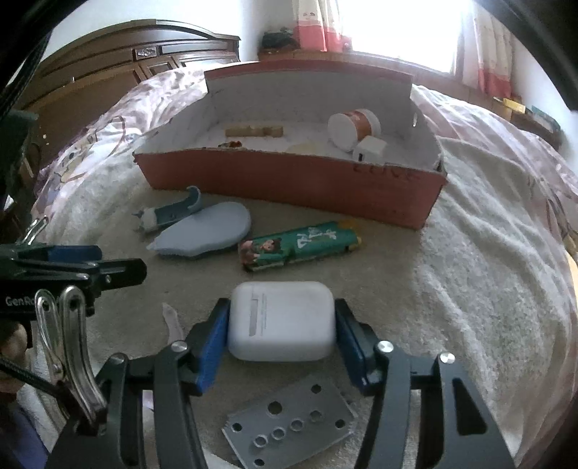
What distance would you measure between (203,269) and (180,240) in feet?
0.091

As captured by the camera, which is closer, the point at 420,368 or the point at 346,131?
the point at 420,368

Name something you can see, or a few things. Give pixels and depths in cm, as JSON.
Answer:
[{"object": "grey metal plate", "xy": [289, 426], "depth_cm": 8.1}, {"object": "white case", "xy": [281, 321], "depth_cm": 9.9}]

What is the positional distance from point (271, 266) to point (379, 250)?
0.073 meters

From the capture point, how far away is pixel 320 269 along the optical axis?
0.449 feet

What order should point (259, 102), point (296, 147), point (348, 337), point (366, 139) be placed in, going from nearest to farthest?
point (348, 337), point (366, 139), point (296, 147), point (259, 102)

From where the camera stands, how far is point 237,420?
0.276 feet

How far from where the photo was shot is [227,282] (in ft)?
0.453

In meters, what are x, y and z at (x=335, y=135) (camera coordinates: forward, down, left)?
(0.202, -0.115, -0.057)

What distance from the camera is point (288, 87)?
226 millimetres

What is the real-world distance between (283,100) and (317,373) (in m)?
0.296

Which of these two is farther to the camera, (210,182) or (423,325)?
(210,182)

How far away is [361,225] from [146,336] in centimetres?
17.0

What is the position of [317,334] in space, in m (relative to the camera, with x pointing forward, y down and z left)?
(0.094, 0.040, -0.017)

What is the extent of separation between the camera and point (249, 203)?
6.99 inches

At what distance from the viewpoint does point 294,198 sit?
163mm

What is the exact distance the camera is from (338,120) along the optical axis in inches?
7.27

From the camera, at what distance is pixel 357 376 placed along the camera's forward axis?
0.229 ft
